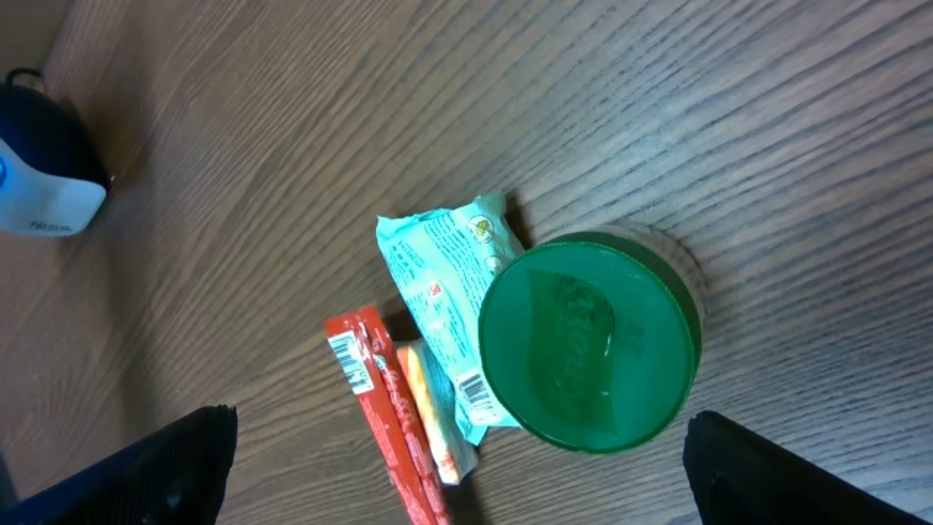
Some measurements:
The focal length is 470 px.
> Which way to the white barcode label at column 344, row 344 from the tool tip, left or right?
left
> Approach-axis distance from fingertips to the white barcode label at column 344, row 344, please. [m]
~0.135 m
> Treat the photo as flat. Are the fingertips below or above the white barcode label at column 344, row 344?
below
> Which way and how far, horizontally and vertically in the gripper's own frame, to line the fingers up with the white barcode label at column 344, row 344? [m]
0.062 m left; 0.072 m down
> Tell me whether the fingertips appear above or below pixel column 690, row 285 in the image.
below
